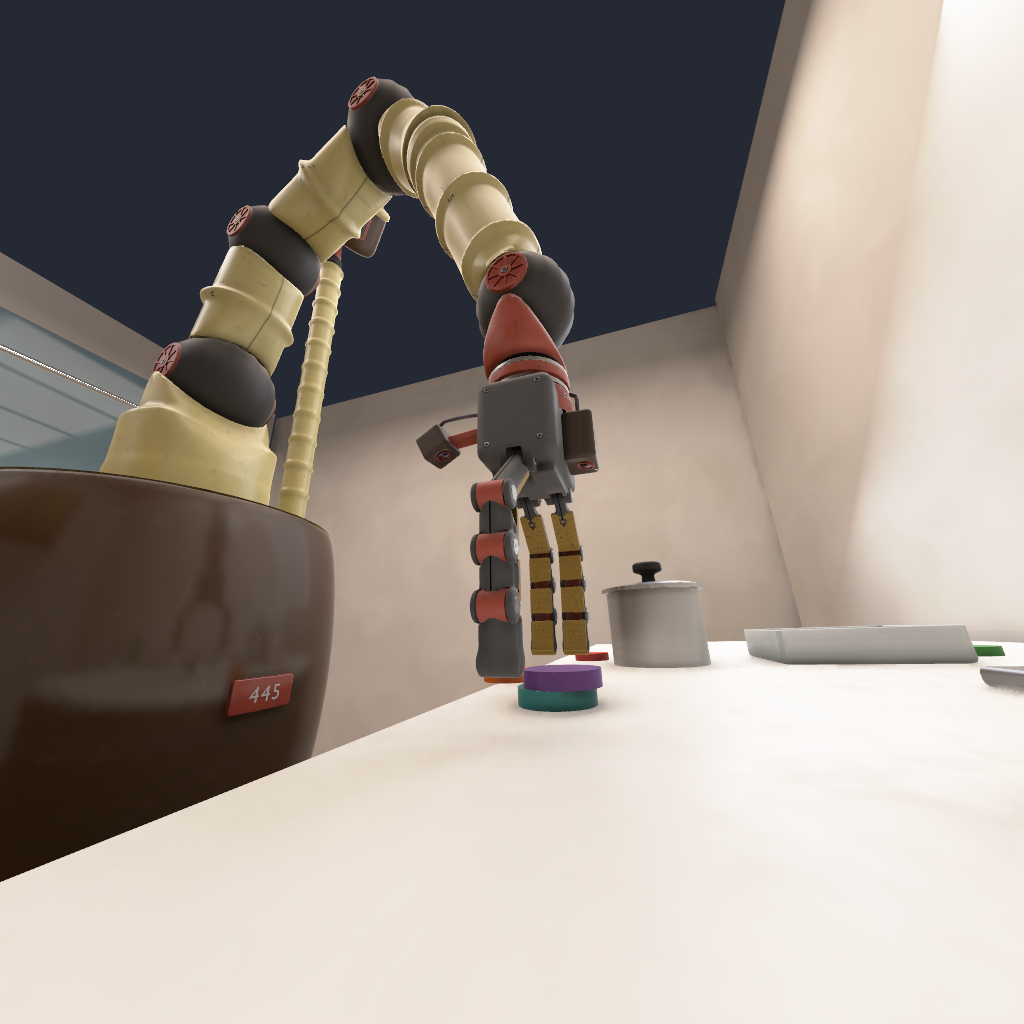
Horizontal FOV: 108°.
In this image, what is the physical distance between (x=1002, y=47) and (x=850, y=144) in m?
0.38

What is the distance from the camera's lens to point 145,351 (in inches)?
83.81

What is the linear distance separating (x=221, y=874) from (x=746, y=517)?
1989mm

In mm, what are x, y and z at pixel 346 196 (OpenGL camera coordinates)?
(-222, 424, -493)

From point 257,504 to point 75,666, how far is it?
174mm

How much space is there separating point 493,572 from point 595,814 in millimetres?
92

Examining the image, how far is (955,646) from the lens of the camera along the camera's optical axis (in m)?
0.35

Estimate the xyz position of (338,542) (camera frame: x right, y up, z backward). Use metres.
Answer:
(-1.135, -0.199, -2.401)

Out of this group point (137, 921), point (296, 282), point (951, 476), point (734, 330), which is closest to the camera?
point (137, 921)

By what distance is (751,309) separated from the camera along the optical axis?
1560mm

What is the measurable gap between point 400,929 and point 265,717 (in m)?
0.38

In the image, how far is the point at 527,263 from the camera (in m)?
0.27

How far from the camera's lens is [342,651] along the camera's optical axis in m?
2.16

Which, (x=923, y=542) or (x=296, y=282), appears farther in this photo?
(x=923, y=542)

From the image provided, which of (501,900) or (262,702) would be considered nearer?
(501,900)

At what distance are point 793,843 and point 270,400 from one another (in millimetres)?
635

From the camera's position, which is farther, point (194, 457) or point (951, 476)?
point (951, 476)

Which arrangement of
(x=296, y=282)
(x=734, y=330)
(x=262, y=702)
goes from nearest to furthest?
(x=262, y=702) < (x=296, y=282) < (x=734, y=330)

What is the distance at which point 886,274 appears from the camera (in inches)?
32.45

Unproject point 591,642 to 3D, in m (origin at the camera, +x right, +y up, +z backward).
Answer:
(0.379, -0.622, -1.751)

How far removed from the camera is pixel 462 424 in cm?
236.4

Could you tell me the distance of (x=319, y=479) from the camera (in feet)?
8.59

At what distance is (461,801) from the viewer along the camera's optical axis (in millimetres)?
97
